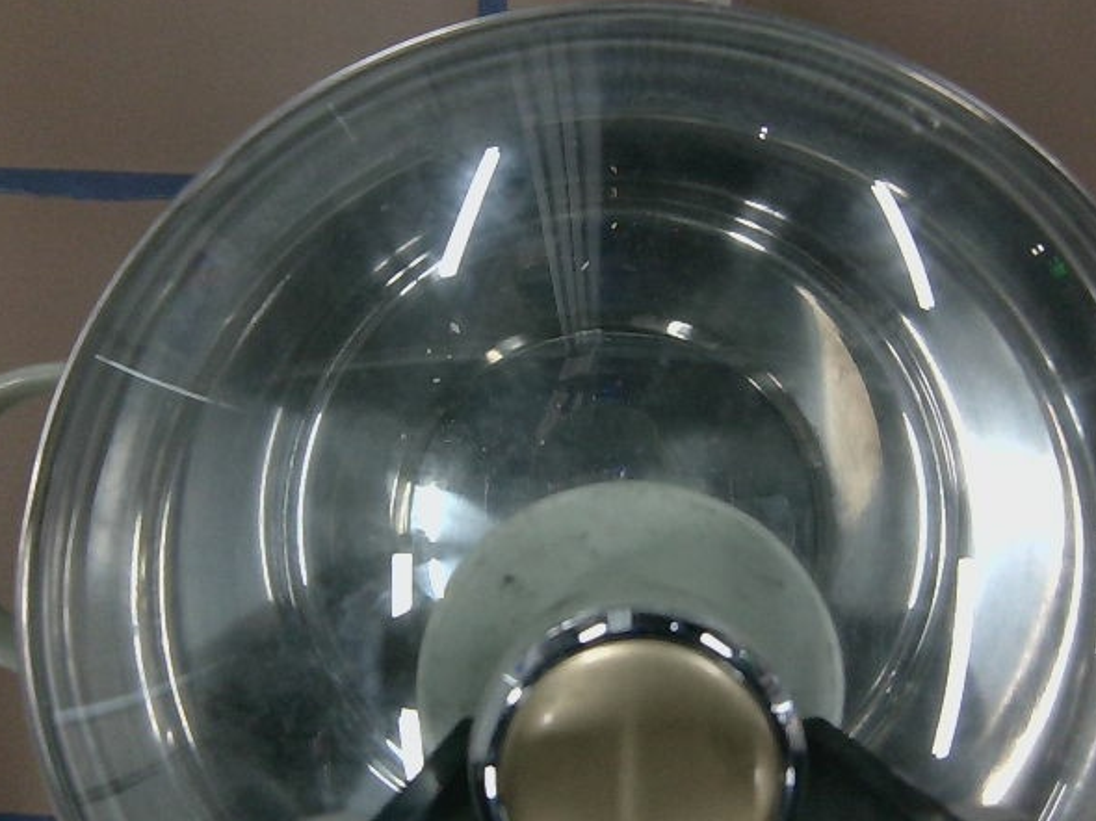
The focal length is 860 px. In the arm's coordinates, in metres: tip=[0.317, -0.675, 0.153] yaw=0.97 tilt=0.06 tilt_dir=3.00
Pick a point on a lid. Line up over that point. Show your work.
Lid: at (968, 457)
Spot straight below the gripper: (643, 751)
Offset right in the picture ~ 0.086 m
Offset up in the picture ~ 0.049 m
Picture right, in the arm's axes = (cos(yaw), sin(yaw)) = (cos(0.97), sin(0.97)) = (0.565, 0.825)
Picture up, in the arm's axes = (-sin(yaw), cos(yaw)) = (-0.825, 0.565)
Move = offset right * picture right + offset up * picture up = 0.086 * (0.565, 0.825) + 0.049 * (-0.825, 0.565) = (0.008, 0.099) m
Target = tip + move = (0.317, -0.675) + (0.008, 0.099) = (0.325, -0.576) m
Length of the move = sqrt(0.008**2 + 0.099**2) = 0.099 m
Lined up before moving (within 0.02 m)? 0.099 >= 0.02, so no
